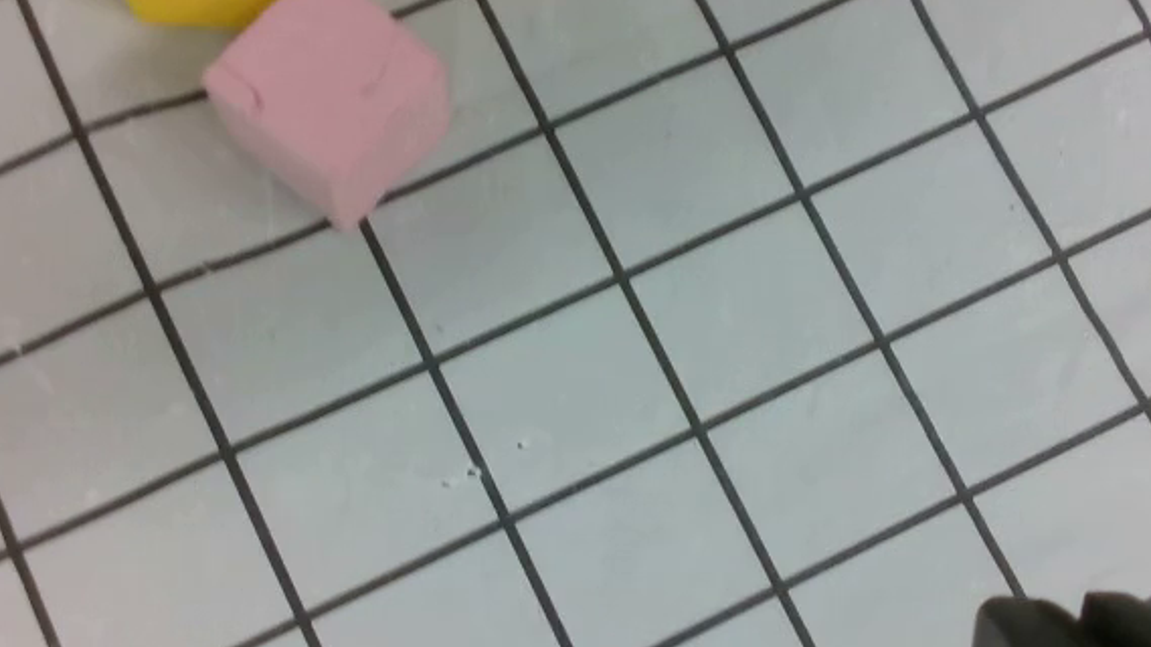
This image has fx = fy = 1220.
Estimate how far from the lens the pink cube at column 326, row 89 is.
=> I'd estimate 24.9 centimeters.
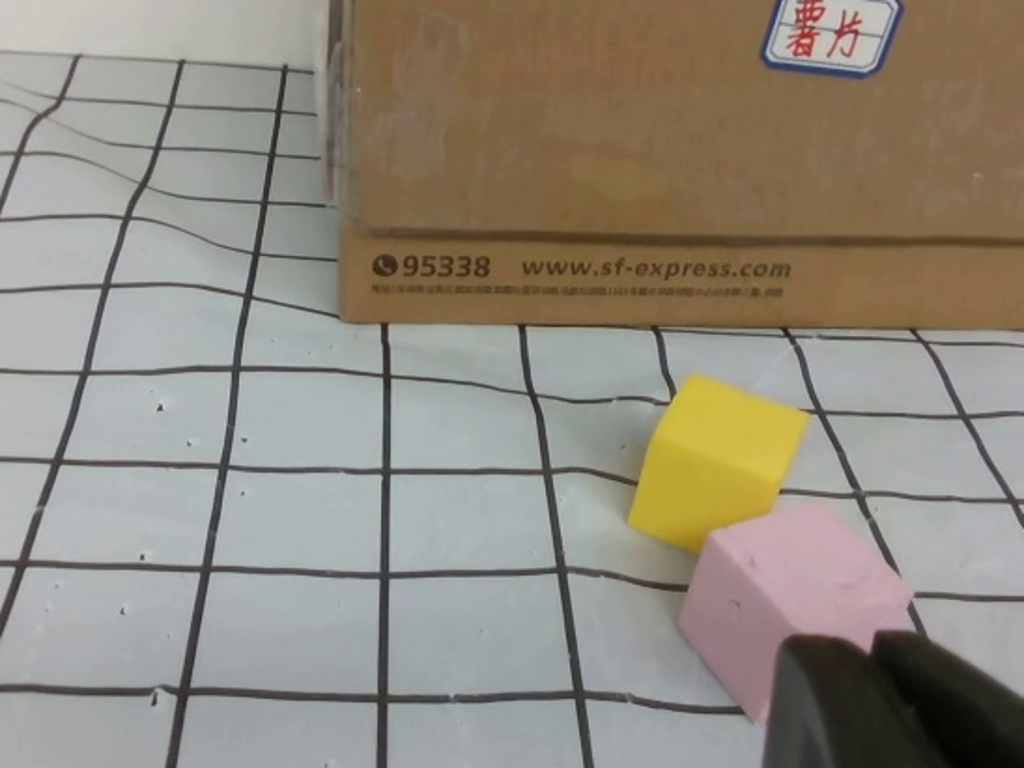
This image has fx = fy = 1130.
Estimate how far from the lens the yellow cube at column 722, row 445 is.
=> I'd estimate 30.3 centimeters.
